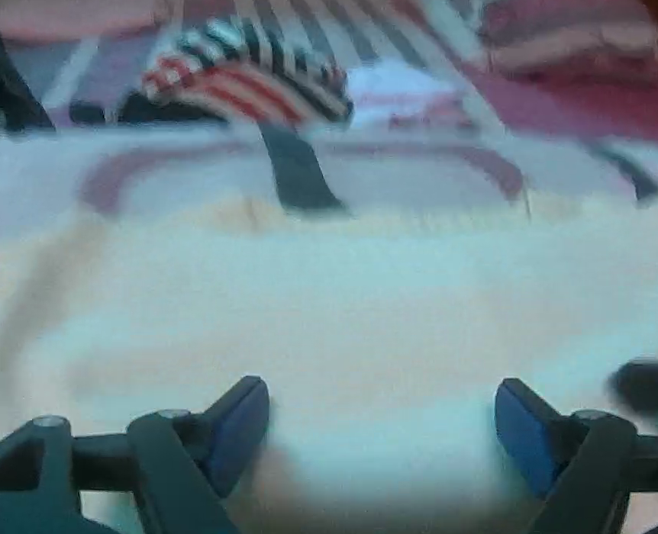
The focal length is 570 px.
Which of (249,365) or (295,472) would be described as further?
(249,365)

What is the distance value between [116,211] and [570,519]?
256 millimetres

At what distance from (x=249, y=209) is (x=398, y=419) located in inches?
5.27

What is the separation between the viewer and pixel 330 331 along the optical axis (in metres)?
0.220

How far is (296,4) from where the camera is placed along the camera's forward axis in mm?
1534

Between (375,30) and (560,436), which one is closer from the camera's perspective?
(560,436)

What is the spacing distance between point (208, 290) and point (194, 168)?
0.099 meters

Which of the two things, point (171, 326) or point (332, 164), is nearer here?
point (171, 326)

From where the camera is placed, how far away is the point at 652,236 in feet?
0.937

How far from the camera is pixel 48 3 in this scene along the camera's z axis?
1372 mm

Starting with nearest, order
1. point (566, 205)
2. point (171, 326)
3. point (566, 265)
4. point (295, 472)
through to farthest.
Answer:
1. point (295, 472)
2. point (171, 326)
3. point (566, 265)
4. point (566, 205)

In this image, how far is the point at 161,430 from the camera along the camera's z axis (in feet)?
0.328

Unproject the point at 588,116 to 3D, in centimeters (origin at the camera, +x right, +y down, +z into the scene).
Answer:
(54.3, -32.0, 108.6)

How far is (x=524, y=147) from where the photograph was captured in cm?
36.3

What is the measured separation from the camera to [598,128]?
1049 millimetres

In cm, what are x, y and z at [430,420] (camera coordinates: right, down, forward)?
(3.4, 5.2, 18.7)

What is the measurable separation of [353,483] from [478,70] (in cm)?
122.6

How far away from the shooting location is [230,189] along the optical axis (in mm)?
292

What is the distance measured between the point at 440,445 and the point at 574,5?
4.211 ft

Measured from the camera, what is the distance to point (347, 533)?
151 mm

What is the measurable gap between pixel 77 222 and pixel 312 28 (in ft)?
4.132

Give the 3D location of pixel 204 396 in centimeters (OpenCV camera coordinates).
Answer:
(-4.3, 4.5, 19.1)

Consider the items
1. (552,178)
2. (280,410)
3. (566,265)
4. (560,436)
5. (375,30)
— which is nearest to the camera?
(560,436)
